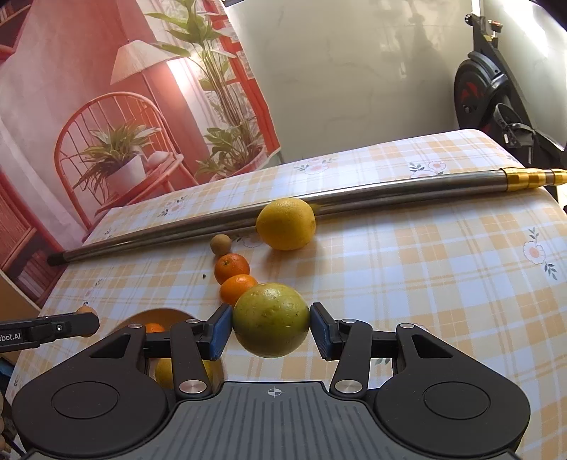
farther from camera (the plate at (141, 316) vs the yellow-green citrus at (270, 318)) ... The plate.
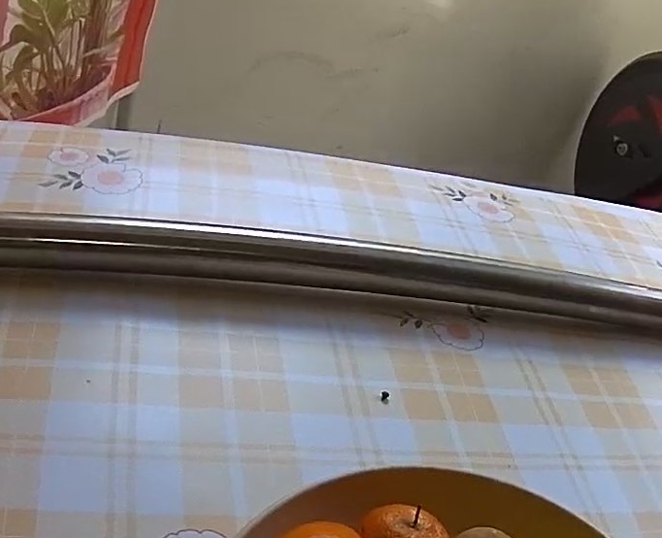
farther from camera (the bowl at (307, 503) vs the metal pole at (210, 251)) ... The metal pole.
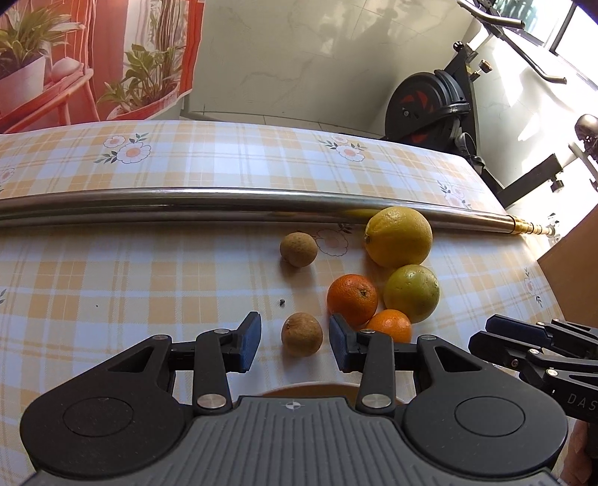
farther from camera (the metal pole at (186, 206) vs point (155, 41)) ... Point (155, 41).
